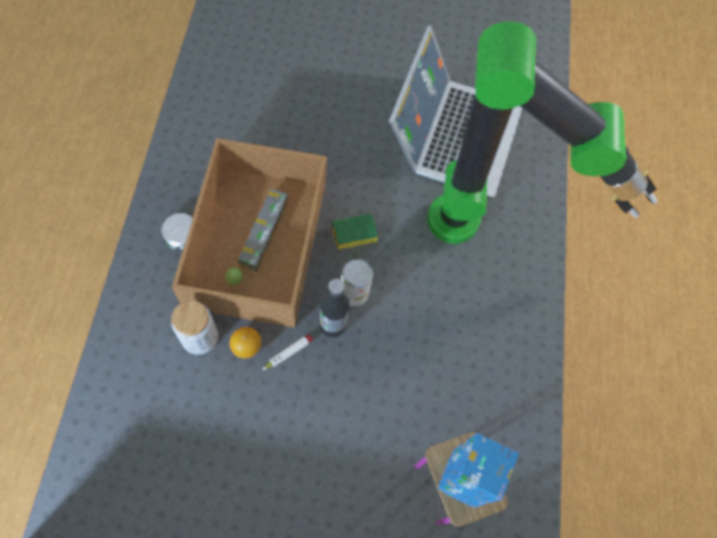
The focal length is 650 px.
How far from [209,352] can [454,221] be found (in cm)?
63.1

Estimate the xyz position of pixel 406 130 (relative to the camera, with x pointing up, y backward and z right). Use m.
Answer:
(0.328, -1.554, 0.112)

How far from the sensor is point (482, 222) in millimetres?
1596

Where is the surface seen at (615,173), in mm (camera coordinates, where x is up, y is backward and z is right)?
(184, -1277, 490)

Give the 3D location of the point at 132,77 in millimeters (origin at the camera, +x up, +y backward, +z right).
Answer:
(810, -2719, -960)

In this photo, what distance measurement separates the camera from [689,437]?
2.269 meters

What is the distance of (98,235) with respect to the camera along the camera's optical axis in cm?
241.7

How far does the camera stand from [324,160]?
149.7 cm

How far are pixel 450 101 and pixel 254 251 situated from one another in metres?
0.666

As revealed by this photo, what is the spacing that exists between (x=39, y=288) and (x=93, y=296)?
0.203 metres

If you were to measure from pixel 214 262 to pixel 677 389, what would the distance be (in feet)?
5.667

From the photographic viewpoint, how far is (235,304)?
138.1 centimetres

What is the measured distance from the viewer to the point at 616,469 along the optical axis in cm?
220.8

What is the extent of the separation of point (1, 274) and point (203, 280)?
4.182ft

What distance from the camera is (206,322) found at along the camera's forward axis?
130.8 cm

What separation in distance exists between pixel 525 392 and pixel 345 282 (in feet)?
1.508

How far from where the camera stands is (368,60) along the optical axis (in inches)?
69.85

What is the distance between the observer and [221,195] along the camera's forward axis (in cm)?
157.4
